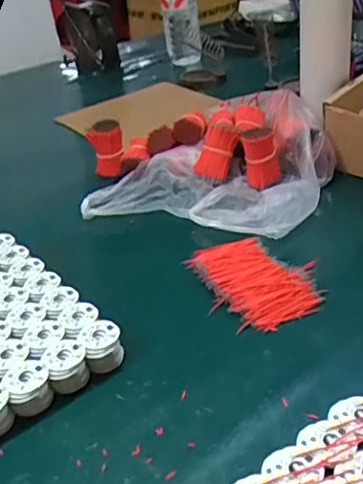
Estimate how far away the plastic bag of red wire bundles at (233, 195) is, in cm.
68.1
